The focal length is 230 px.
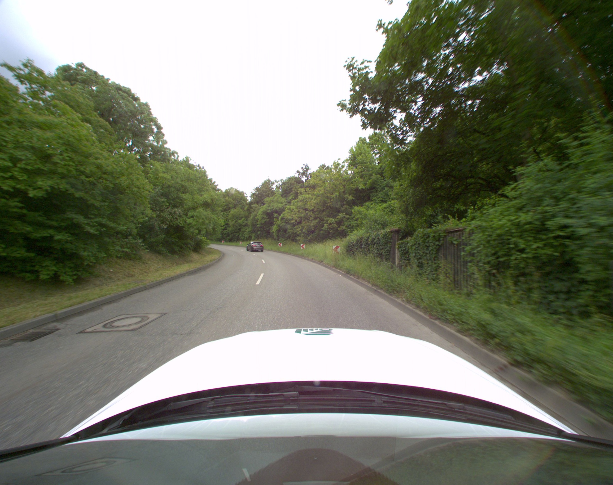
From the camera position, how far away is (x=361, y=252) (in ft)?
39.1

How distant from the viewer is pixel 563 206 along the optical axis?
9.18ft

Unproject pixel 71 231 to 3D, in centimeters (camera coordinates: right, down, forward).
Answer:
(-677, -28, 649)

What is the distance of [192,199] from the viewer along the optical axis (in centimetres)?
1516

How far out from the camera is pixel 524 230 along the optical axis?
11.7ft

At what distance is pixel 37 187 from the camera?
5.12 meters

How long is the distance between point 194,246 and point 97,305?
49.5 feet

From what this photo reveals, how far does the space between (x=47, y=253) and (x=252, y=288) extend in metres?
5.71

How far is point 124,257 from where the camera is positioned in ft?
34.1

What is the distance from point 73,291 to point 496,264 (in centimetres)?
1078

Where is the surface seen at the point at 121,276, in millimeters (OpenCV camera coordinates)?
(-7298, 1361, 8843)

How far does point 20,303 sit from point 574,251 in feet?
33.7

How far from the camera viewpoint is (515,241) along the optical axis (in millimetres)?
3531

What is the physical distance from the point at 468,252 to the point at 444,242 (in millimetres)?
1257

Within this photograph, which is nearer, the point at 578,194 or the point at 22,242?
the point at 578,194

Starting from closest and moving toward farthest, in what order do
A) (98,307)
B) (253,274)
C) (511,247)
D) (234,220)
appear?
1. (511,247)
2. (98,307)
3. (253,274)
4. (234,220)

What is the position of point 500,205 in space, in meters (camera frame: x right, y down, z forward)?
(3.19, -0.59, 3.86)

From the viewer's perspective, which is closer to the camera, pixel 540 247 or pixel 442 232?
pixel 540 247

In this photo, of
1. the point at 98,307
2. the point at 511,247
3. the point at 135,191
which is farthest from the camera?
the point at 135,191

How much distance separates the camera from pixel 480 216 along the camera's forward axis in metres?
4.08

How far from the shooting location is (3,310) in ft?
15.7

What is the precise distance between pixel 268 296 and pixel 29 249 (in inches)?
239
